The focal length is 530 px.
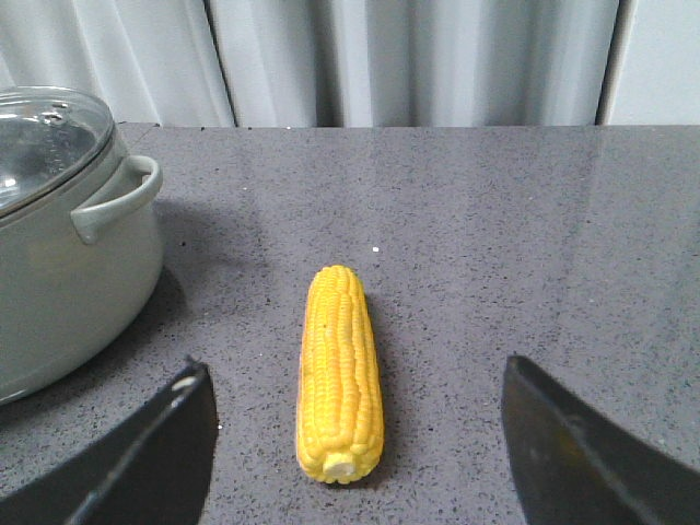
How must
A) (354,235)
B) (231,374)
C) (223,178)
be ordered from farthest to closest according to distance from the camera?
(223,178) > (354,235) > (231,374)

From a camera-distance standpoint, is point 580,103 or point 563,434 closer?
point 563,434

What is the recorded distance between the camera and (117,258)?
1.205 feet

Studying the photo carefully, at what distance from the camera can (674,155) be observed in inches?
22.21

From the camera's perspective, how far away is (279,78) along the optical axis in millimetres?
667

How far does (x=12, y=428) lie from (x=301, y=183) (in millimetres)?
340

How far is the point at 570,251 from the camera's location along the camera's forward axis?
1.497 feet

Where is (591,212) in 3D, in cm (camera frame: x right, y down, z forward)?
(21.9, -3.5, 49.7)

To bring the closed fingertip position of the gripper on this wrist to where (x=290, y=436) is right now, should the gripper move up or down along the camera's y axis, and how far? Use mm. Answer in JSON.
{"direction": "down", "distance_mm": 83}

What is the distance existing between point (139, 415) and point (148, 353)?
330 mm

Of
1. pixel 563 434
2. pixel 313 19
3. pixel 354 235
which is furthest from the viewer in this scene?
pixel 313 19

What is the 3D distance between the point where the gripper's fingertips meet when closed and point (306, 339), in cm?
23.0

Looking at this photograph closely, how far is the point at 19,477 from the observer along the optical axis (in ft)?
1.06

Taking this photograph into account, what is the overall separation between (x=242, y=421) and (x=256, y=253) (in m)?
0.18

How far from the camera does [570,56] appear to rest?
61.3cm

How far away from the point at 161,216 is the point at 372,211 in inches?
8.49

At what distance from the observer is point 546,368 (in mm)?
361

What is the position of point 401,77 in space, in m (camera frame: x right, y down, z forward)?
(0.060, -0.219, 0.675)

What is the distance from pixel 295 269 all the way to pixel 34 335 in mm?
200

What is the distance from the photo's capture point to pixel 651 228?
472 mm

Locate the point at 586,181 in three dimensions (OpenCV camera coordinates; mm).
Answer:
(233, -70, 540)

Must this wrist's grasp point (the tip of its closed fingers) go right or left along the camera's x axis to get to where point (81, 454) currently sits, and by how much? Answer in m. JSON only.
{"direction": "left", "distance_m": 0.042}

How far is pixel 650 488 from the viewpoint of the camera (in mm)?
69

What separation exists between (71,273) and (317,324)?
0.16 m

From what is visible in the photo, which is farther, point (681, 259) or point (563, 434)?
point (681, 259)

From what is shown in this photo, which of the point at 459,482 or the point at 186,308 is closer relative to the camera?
the point at 459,482

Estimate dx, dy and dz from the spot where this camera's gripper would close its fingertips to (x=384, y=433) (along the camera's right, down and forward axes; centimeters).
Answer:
(1.6, 7.1, 18.5)
